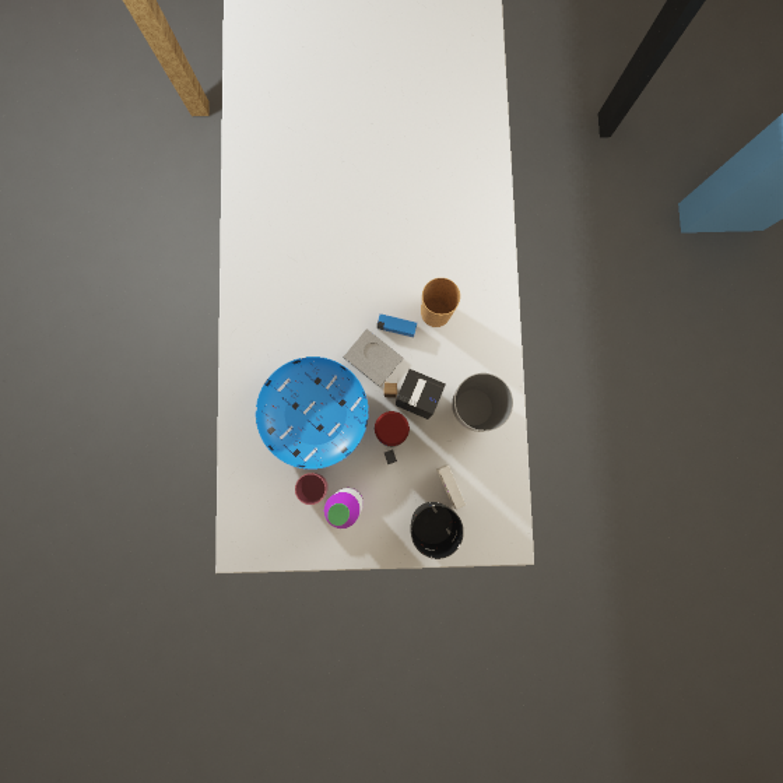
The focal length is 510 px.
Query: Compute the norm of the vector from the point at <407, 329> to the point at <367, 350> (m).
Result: Roughly 0.081 m
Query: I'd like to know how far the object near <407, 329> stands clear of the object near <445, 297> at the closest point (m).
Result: Roughly 0.014 m
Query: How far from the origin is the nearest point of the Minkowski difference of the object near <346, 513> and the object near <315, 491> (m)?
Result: Roughly 0.012 m
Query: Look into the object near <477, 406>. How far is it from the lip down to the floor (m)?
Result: Roughly 0.098 m
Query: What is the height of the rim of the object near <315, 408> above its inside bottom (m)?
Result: Roughly 0.041 m
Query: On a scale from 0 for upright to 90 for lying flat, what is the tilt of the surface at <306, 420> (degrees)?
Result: Roughly 90 deg
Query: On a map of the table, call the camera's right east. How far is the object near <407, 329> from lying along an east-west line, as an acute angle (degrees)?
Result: Roughly 14 deg
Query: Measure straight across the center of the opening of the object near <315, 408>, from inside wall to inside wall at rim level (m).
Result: Roughly 0.187 m
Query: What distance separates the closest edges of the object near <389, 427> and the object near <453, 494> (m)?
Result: Roughly 0.074 m
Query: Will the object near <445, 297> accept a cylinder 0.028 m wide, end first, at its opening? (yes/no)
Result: Yes
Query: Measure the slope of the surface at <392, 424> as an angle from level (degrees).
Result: Roughly 0 deg
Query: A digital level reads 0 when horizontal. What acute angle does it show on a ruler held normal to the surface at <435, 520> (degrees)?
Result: Roughly 90 deg
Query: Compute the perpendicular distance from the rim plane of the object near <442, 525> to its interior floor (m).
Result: Roughly 0.093 m
